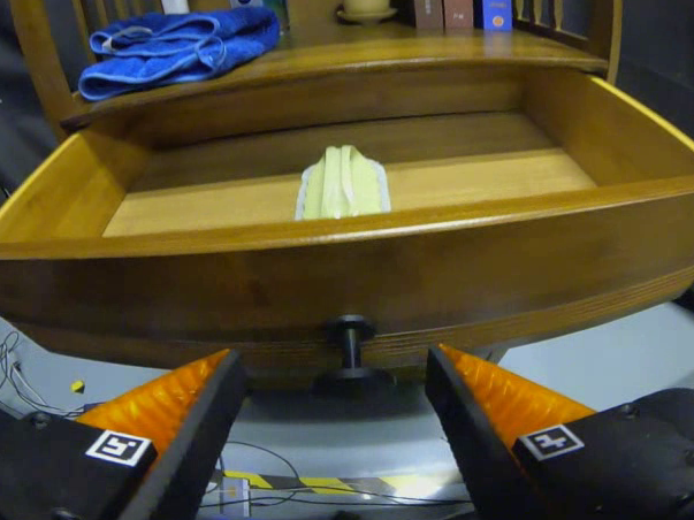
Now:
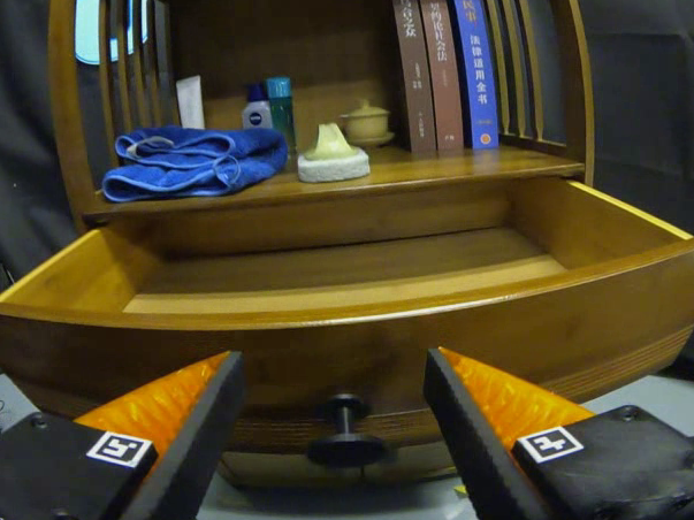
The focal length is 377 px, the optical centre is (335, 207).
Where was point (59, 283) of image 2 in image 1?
[42, 203]
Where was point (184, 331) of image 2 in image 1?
[176, 255]
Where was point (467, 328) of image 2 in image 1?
[485, 245]
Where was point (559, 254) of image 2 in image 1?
[574, 151]
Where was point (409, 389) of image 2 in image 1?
[418, 309]
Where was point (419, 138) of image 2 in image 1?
[425, 15]
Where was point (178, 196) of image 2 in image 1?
[160, 85]
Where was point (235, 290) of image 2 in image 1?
[229, 180]
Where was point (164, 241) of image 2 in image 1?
[150, 130]
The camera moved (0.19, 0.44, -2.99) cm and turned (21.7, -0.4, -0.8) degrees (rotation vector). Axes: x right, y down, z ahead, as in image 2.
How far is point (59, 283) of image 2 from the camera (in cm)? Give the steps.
In image 1: (42, 203)
Lens distortion: too large to triangulate
Depth ≈ 25.1 cm
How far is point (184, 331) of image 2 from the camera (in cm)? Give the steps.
In image 1: (176, 255)
Lens distortion: too large to triangulate
Depth ≈ 13.4 cm
